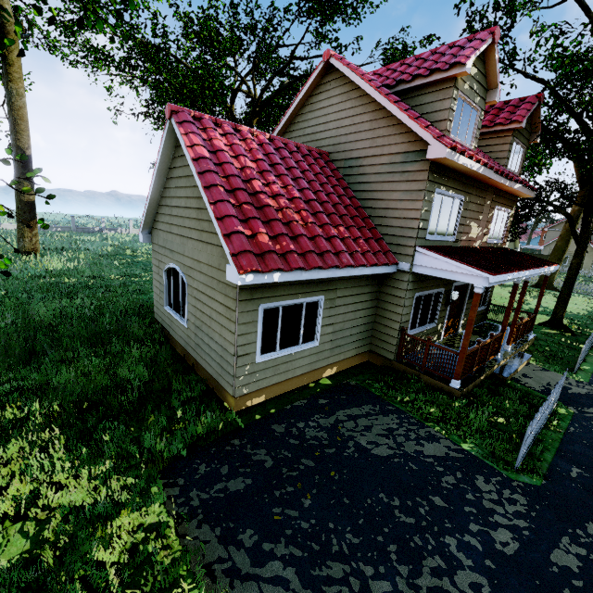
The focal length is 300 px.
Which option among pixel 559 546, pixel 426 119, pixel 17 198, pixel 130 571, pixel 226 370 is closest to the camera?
pixel 130 571

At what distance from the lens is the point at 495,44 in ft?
25.5

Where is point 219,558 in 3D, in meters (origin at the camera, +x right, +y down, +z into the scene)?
(-1.01, 3.40, 3.85)

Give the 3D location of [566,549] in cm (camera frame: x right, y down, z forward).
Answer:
(406, 381, 446)

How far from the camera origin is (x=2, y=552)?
355 centimetres

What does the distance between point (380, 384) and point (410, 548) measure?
4.30 metres

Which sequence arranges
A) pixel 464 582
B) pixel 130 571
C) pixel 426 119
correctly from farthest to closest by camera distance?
pixel 426 119 → pixel 464 582 → pixel 130 571

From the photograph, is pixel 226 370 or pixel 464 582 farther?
pixel 226 370

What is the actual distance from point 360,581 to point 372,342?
6.50 m

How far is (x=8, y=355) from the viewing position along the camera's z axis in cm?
766

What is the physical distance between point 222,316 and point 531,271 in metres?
9.39

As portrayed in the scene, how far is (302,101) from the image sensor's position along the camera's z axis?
10836 mm

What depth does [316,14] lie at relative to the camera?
1783cm

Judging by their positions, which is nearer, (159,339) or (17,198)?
(159,339)

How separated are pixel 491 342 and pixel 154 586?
9.71 metres

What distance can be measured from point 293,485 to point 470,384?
5.82 metres

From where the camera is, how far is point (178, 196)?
802 cm

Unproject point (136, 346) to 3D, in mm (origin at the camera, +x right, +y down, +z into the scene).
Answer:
(-4898, 1547, 9086)

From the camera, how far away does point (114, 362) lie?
7.84 metres

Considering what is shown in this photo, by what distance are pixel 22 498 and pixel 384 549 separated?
5.23 m

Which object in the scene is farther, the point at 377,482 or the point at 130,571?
the point at 377,482

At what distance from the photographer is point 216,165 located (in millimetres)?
6695

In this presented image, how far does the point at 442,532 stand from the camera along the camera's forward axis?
4512 millimetres
